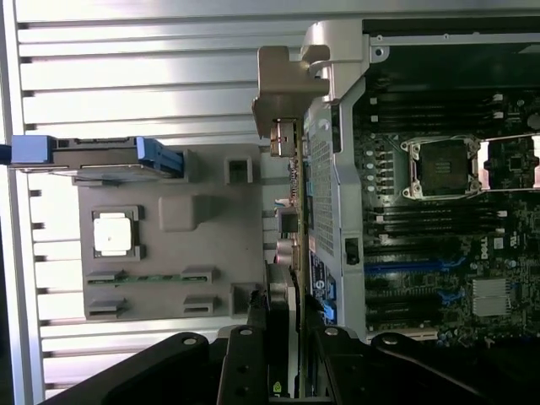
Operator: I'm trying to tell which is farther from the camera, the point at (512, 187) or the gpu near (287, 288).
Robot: The farther one is the point at (512, 187).
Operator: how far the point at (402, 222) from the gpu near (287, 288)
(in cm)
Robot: It's about 30 centimeters.
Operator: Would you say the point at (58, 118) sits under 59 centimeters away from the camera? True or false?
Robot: true
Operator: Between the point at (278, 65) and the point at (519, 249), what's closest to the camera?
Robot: Closer: the point at (278, 65)
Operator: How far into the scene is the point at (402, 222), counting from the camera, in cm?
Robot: Approximately 39 centimeters.
